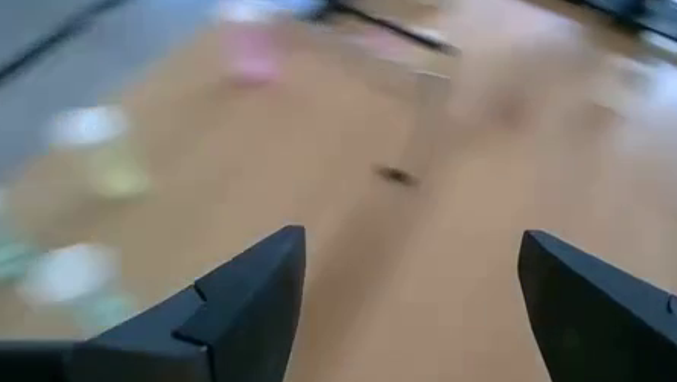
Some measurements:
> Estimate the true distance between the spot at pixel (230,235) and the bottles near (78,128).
10.8 cm
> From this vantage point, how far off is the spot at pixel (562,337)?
8.4 cm
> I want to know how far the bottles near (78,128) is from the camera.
29.5 cm
